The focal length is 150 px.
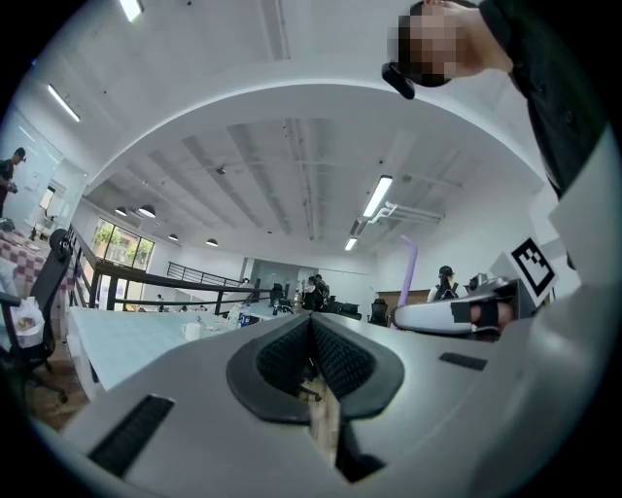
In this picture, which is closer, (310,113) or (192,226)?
(310,113)

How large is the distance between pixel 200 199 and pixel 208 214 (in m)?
1.279

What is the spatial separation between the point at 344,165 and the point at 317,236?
3.971 m

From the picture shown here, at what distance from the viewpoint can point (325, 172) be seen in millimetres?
2820

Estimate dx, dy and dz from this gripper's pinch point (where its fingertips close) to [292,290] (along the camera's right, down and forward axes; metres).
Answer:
(-0.760, 1.980, 6.041)

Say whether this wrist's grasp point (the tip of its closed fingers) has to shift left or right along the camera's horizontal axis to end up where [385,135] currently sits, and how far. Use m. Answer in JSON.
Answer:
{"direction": "right", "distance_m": 1.137}

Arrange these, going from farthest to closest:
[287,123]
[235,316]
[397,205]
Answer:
[397,205] → [287,123] → [235,316]

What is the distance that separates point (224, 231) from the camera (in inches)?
256.31

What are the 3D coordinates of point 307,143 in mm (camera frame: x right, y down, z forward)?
(-27, -1586, 2039)

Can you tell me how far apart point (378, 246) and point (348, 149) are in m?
4.517

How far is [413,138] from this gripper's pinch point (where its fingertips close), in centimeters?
239.3

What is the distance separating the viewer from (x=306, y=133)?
6.146 ft

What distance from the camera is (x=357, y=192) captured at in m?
3.190

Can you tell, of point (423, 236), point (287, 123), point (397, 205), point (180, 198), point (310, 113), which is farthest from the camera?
point (180, 198)

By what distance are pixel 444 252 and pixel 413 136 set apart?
85.82 inches

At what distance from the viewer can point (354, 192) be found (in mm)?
3207

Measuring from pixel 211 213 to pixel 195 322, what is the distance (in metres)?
5.811

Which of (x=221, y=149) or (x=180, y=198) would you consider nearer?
(x=221, y=149)

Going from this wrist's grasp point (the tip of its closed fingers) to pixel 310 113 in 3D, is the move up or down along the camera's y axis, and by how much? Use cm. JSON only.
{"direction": "up", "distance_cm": 85.7}

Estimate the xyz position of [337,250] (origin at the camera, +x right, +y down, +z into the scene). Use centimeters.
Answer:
(123.6, 29.1, 625.5)

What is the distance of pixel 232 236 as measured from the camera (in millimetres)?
6478

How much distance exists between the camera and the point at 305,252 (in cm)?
631.1

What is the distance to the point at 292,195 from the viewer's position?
12.796ft

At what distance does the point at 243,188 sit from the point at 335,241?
4.236 meters

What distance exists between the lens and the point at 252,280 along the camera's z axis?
6.316m

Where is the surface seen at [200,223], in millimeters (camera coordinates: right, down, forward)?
(-5019, -949, 5806)

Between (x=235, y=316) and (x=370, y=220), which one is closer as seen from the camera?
(x=235, y=316)
